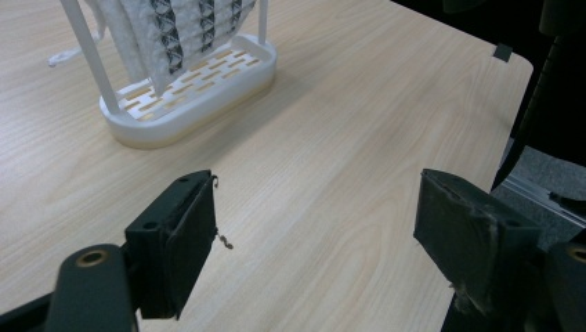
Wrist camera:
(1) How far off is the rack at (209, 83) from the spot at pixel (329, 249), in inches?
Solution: The distance is about 7.0 in.
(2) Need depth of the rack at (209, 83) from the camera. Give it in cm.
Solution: I'd say 27.1 cm.
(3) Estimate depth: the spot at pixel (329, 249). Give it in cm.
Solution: The depth is 20.0 cm.
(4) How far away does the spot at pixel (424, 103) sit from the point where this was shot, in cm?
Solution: Looks like 32.0 cm.
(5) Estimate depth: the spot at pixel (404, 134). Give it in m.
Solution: About 0.283 m.
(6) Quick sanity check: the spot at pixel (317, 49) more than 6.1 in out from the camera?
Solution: Yes
